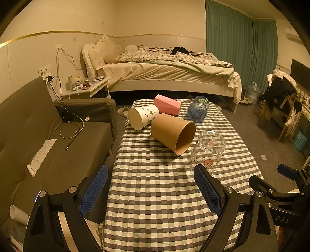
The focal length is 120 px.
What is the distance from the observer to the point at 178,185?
232mm

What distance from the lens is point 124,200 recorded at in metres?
0.206

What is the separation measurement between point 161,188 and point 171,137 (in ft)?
0.369

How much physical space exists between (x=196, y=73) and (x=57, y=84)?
156.7 cm

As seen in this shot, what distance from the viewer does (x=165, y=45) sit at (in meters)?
2.225

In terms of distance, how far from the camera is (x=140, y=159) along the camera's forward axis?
0.286 metres

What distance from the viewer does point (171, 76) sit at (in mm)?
1317

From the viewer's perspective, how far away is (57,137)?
661 mm

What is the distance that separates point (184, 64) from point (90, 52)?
1.217m

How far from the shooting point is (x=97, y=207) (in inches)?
22.65

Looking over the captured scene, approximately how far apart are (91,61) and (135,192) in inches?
63.77

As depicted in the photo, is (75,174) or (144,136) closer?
(144,136)

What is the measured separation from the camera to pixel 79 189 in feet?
0.210

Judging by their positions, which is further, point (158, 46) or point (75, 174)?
point (158, 46)

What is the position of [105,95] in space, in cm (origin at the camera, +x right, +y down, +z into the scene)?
(-56.0, -47.2, 135.7)

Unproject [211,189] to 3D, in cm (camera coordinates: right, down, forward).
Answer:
(4.5, 4.2, 7.2)

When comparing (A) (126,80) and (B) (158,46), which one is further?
(B) (158,46)
